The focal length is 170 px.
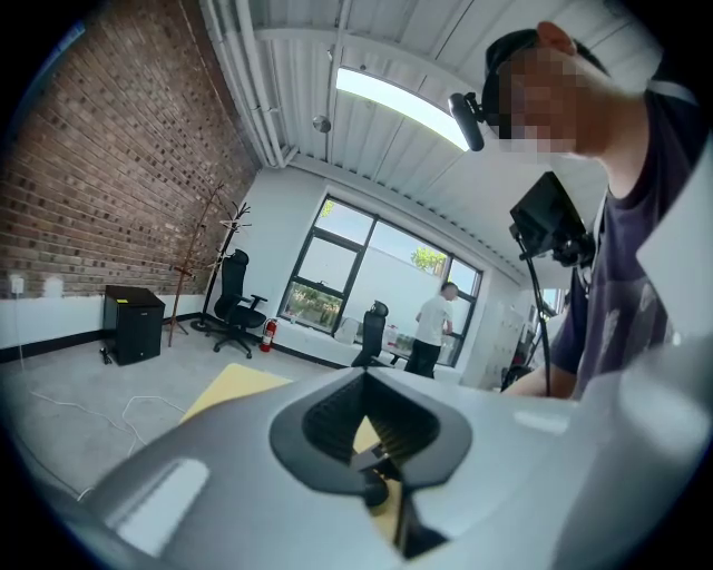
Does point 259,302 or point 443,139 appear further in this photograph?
point 259,302

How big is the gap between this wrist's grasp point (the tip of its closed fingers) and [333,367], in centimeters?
254.6

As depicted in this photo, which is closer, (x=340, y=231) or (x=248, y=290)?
(x=248, y=290)

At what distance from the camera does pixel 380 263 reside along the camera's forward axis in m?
2.795

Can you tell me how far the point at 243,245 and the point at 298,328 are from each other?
56.32 inches

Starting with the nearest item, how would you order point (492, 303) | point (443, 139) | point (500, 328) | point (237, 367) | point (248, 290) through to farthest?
point (237, 367), point (443, 139), point (248, 290), point (500, 328), point (492, 303)

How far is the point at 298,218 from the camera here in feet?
7.411

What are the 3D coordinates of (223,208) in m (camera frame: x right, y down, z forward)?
(-1.836, -1.002, 1.760)

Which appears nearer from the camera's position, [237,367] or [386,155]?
[237,367]

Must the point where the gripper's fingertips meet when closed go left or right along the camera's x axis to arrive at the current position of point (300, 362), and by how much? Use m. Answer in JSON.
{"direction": "left", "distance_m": 0.841}

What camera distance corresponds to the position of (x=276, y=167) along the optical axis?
2.042 meters

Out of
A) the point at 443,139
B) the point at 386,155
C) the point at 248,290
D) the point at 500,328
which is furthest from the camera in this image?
the point at 500,328

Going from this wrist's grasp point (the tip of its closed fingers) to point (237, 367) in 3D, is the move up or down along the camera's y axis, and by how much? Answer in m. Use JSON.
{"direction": "down", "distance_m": 0.231}

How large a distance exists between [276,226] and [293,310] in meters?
1.291

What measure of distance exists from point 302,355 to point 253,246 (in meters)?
1.707

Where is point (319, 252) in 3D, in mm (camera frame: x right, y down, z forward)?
(-668, -503, 2601)

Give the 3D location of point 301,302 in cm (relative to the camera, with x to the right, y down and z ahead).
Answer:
(-94.3, 29.4, 255.5)

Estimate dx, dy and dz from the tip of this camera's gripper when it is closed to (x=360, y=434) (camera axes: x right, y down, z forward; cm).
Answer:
(-1.0, 36.8, 26.4)

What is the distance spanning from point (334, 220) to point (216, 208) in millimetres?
1727

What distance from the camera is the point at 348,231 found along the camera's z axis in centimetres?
268.8

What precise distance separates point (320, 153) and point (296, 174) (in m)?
0.490

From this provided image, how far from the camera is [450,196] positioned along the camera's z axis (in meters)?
2.061

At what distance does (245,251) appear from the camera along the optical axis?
2072 millimetres

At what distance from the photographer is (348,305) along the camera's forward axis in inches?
104.88

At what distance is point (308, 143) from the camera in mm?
1895

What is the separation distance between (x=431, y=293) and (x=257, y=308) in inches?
112.71

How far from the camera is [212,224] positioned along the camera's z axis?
66.03 inches
